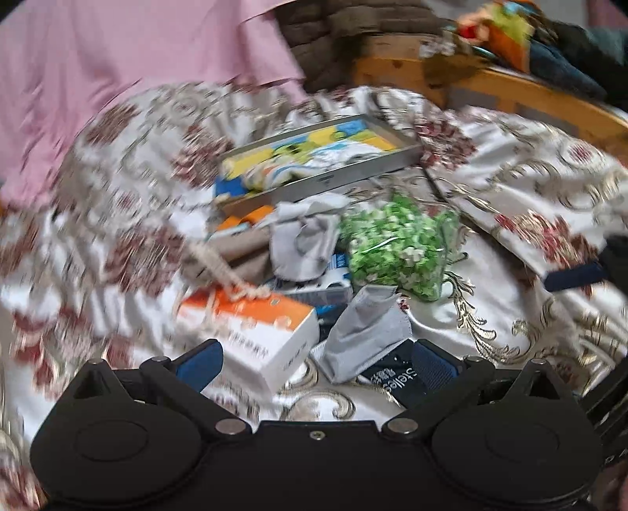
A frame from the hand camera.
Comparing how far the crumpled grey cloth at (306, 244) and the folded grey mask at (364, 337) are from the camera, the farther is the crumpled grey cloth.
Comparing how far the beige drawstring pouch at (243, 251) and the metal tray at (353, 175) are from the camera, the farther is the metal tray.
Comparing how far the patterned satin bedspread at (510, 219) and the orange-white box at (251, 326) are from the camera, the farther is the patterned satin bedspread.
Comparing how far the black packet at (397, 383) and pixel (454, 387) are from the camera, the farther is the black packet at (397, 383).
Comparing how far pixel (445, 131) and pixel (79, 252) are from the camera, the farther is pixel (445, 131).
